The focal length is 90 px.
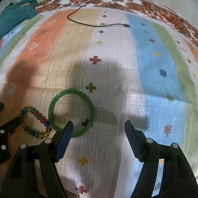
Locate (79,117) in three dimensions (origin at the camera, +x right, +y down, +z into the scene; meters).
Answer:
(-0.029, 0.027, 0.134)

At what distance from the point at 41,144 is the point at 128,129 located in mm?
92

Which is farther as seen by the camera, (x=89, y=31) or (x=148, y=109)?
(x=89, y=31)

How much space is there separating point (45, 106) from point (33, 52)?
158 mm

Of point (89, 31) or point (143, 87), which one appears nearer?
point (143, 87)

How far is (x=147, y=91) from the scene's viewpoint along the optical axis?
0.470 feet

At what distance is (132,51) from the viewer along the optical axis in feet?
0.575

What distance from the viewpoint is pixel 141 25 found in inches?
9.07

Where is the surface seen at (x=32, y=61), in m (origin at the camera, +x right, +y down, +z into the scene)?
(-0.153, -0.088, 0.164)

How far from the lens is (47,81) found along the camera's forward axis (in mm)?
149

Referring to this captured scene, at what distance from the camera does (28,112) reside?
13.1cm

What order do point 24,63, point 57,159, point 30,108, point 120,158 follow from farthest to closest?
point 24,63 > point 30,108 > point 120,158 > point 57,159

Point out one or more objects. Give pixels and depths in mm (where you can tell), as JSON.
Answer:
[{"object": "black cable", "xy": [96, 26]}, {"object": "striped patterned cloth", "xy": [154, 73], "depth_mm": 159}]

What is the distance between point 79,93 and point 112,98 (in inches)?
2.00

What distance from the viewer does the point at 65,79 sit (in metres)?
0.149

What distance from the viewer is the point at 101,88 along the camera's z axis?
14.4 cm

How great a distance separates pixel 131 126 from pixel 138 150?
1.20 inches

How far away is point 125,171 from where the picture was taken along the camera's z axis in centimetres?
10.5
